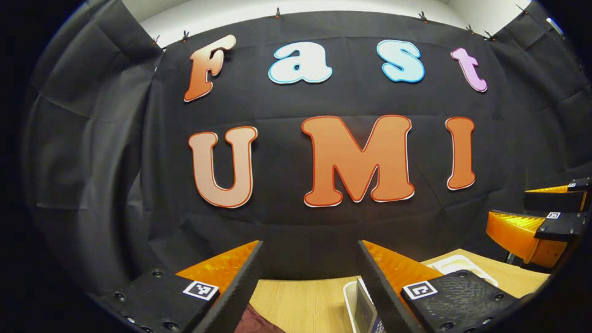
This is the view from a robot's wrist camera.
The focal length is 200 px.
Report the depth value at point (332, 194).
61.4 centimetres.

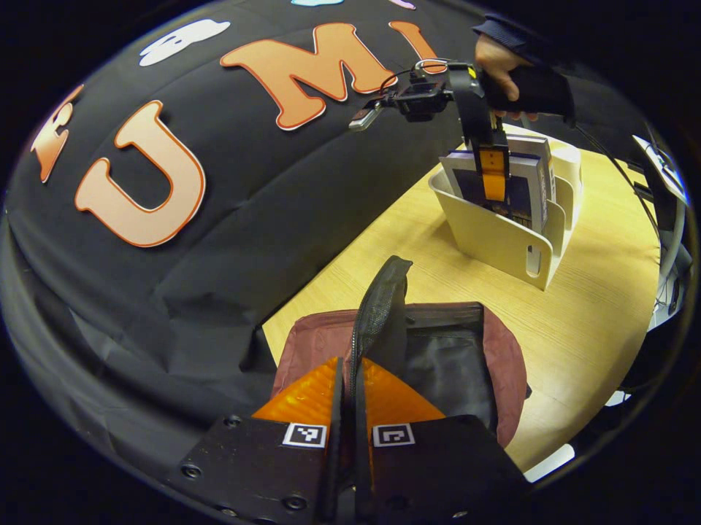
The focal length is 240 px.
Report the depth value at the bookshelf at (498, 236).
33.2 centimetres.

